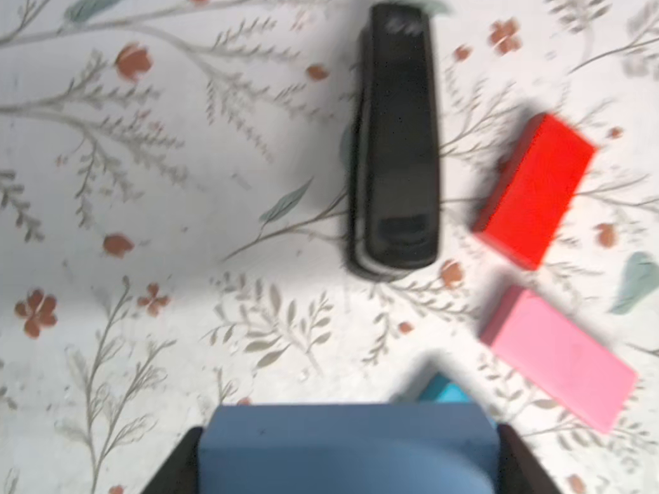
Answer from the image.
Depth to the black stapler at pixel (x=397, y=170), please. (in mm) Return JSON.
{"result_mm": 147}
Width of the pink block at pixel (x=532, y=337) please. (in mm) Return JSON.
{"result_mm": 28}
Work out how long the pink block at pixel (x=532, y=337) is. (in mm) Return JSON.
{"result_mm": 63}
